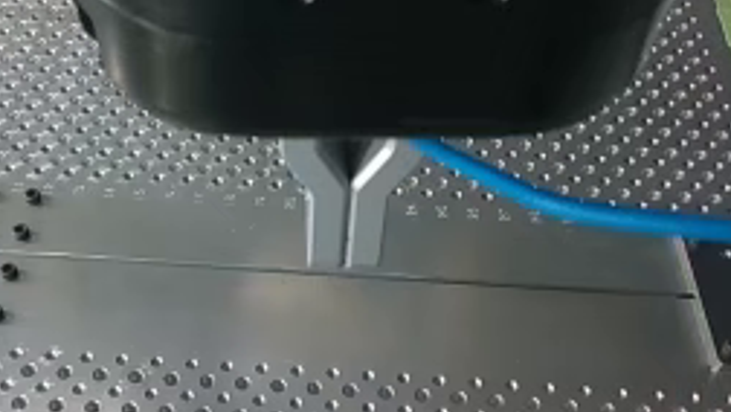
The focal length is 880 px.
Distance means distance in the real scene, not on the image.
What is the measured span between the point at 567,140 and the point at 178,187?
0.273m

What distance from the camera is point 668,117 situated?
0.660m

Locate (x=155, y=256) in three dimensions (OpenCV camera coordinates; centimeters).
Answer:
(-13.0, 3.2, 53.7)

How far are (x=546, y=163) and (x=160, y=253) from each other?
0.883 ft

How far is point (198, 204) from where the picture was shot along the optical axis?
0.567 metres

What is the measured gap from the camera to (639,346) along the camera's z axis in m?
0.530

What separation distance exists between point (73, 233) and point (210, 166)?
0.334ft

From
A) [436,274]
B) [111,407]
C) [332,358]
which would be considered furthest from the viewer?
[436,274]

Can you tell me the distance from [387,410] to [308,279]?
0.314ft

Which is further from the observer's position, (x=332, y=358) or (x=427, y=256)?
(x=427, y=256)

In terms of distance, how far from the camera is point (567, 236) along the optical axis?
579mm

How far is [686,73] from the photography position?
0.694m

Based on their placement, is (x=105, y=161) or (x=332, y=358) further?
(x=105, y=161)

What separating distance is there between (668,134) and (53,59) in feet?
1.478

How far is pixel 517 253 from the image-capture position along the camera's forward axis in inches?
22.29

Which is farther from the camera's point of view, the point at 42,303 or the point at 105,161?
the point at 105,161

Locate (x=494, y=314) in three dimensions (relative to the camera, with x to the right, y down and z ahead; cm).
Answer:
(7.6, 6.5, 53.5)

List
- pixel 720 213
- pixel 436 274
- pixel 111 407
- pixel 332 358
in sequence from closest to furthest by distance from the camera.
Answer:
pixel 111 407 → pixel 332 358 → pixel 436 274 → pixel 720 213

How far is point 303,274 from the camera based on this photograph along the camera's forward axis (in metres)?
0.541

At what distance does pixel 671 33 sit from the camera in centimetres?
72.3

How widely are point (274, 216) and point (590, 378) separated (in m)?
0.213

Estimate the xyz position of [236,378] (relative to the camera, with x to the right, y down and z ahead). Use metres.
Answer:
(-0.072, 0.097, 0.489)

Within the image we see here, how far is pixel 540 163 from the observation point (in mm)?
618
